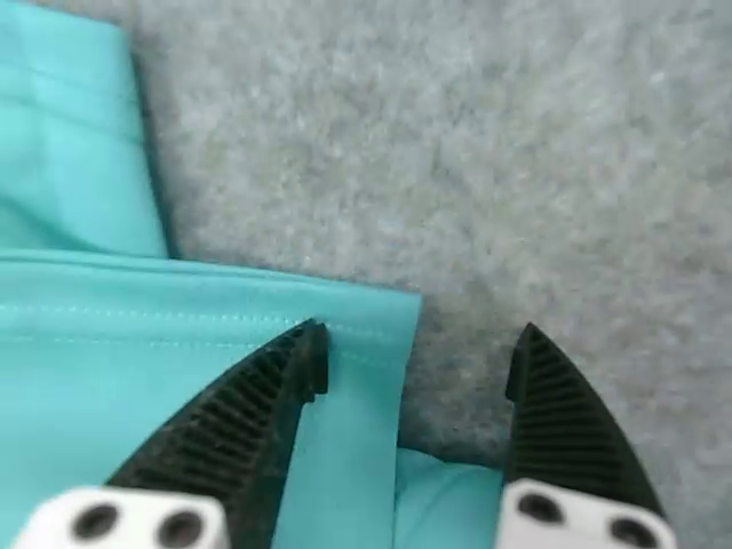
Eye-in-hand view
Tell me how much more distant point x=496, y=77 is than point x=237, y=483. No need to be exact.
23mm.
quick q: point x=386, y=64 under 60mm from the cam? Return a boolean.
False
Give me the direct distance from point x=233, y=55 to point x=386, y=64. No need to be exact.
30mm.
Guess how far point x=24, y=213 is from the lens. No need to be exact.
112mm.
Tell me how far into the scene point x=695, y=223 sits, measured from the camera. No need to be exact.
117mm.
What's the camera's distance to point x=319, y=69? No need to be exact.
105mm.
